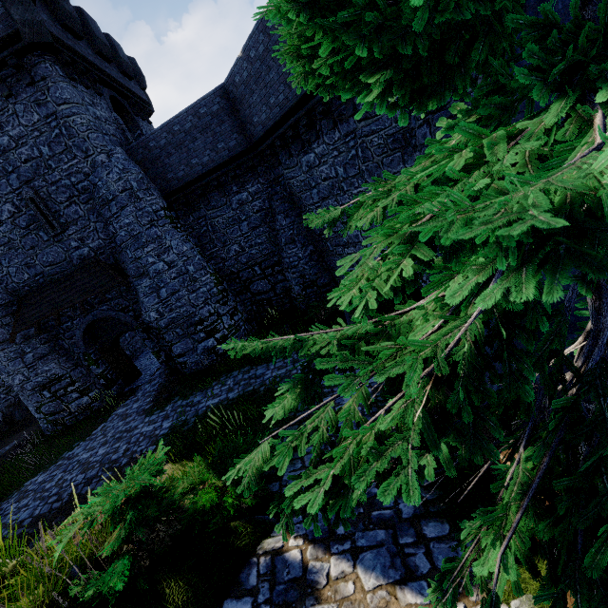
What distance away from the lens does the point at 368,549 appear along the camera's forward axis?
12.1 ft

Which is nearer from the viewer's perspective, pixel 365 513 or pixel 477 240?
pixel 477 240

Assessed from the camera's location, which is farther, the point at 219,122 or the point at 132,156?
the point at 132,156

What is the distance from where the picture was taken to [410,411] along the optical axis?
174cm

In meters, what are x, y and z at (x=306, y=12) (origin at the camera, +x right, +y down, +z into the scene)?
(0.01, -1.77, 1.84)

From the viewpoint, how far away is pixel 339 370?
8.68 feet

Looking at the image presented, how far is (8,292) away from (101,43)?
42.8 feet

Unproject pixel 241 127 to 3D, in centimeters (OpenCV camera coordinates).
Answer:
(-272, -771, 1330)

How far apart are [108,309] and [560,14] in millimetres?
17816

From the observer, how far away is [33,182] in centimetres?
1287

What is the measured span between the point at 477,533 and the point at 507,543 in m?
0.29

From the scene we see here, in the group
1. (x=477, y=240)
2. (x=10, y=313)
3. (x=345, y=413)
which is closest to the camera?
(x=477, y=240)

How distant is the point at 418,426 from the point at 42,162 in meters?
17.2

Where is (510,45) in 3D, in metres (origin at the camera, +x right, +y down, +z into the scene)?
(1.71, -2.14, 2.51)

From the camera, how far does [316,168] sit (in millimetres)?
11898

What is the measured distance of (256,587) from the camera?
3.55m

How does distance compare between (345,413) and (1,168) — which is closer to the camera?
(345,413)

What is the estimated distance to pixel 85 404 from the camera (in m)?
15.6

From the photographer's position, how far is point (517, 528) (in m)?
1.85

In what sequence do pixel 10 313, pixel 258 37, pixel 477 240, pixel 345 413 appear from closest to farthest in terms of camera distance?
pixel 477 240, pixel 345 413, pixel 258 37, pixel 10 313

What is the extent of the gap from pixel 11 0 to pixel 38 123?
3.73 m

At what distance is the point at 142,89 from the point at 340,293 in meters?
25.8

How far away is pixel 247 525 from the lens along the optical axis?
4.26 m
